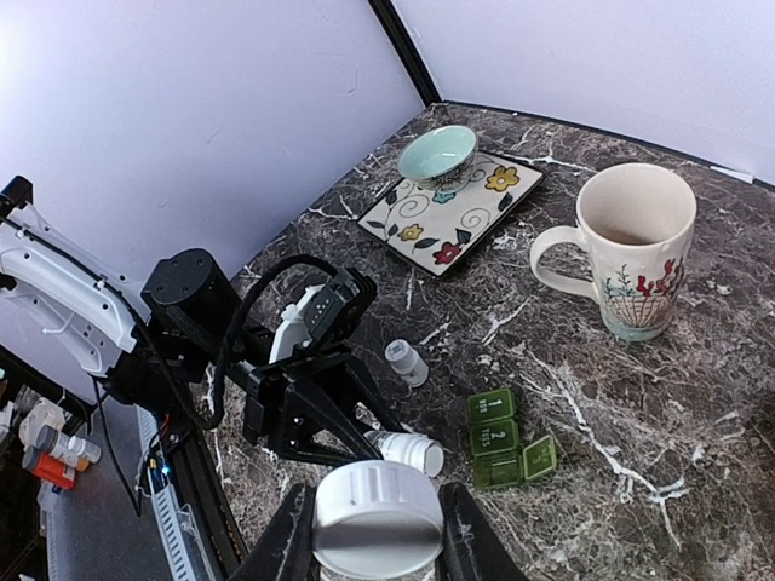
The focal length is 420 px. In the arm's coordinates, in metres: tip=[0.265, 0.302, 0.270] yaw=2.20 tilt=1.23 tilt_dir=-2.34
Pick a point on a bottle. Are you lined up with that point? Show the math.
Bottle: at (415, 450)
Spot straight below the gripper: (377, 502)
Error right in the image ≈ -0.044 m, after correcting for the viewing angle (in raw pixels, the point is right of the landing spot)
Error up in the image ≈ 0.070 m
Image right, in the arm's axes = (cos(yaw), sin(yaw)) = (cos(2.20), sin(2.20)) = (-0.589, 0.808)
Image up, in the arm's axes = (-sin(yaw), cos(yaw)) = (-0.808, -0.589)
Move = error right × image right + error up × image up = -0.044 × (-0.589, 0.808) + 0.070 × (-0.808, -0.589) = (-0.031, -0.077) m
New position = tip + move = (0.265, 0.302) + (-0.031, -0.077) = (0.234, 0.225) m
Length of the move = √((-0.031)² + (-0.077)²) = 0.083 m
Lined up (within 0.02 m)? 0.083 ≥ 0.02, so no
